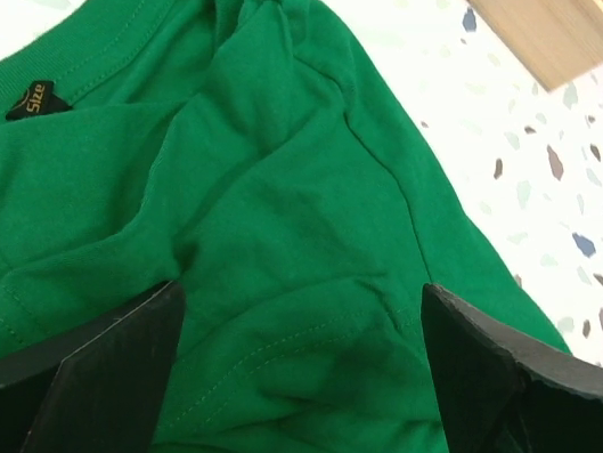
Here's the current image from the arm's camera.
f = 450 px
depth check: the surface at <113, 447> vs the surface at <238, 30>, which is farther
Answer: surface at <238, 30>
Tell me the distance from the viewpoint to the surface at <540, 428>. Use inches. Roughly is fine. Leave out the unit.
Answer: 3
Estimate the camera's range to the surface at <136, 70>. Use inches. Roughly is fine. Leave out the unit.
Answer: 6
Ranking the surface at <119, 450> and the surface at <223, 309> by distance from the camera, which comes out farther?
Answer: surface at <223, 309>
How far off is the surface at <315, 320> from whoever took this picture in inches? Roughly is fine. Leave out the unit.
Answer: 6
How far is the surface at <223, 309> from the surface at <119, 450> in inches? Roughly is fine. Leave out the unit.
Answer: 2
